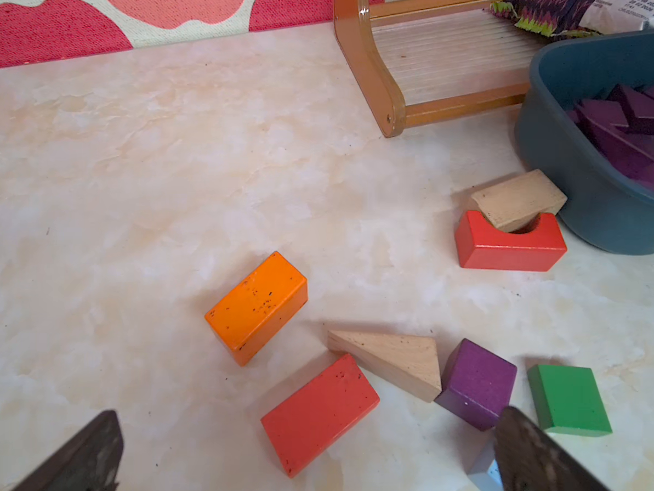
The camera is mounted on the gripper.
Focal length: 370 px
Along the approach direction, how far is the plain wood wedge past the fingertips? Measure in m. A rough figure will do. Approx. 0.08 m.
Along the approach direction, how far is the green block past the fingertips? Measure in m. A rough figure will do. Approx. 0.07 m.
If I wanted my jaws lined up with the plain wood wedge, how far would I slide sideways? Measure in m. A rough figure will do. Right by 0.05 m.
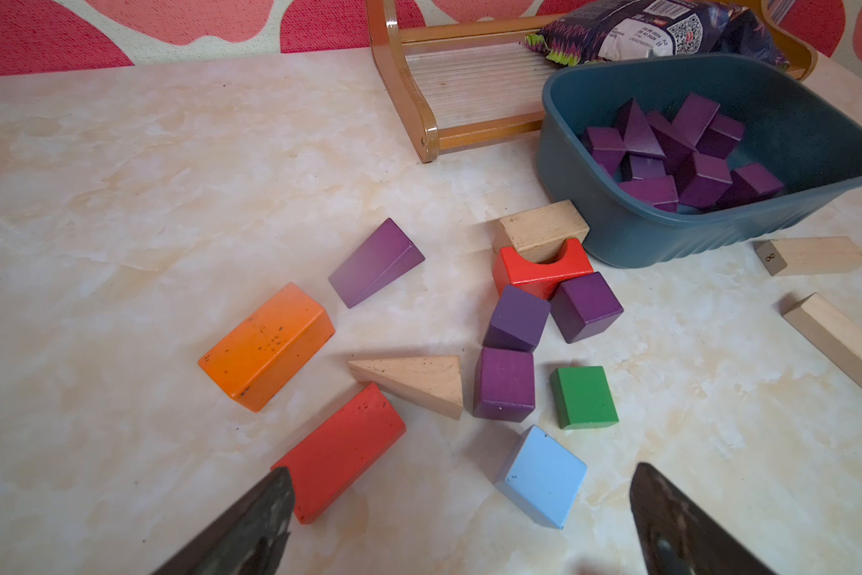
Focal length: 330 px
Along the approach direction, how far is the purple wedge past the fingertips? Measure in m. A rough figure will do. Approx. 0.14 m.
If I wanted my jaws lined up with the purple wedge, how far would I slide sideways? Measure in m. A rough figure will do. Left by 0.05 m.
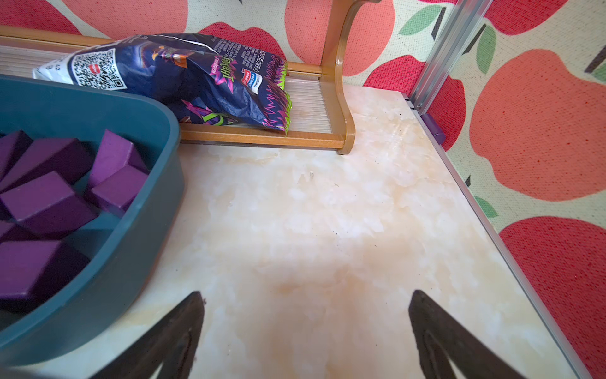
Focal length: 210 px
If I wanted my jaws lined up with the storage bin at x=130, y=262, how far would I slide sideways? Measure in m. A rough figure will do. Left by 0.10 m.
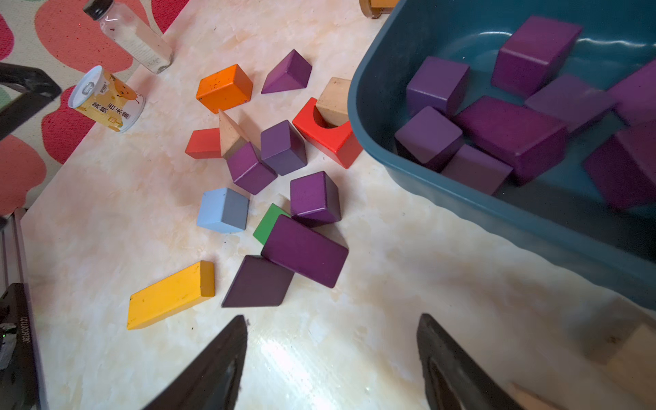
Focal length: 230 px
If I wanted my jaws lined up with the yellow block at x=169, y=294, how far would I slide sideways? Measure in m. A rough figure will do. Left by 0.14 m.
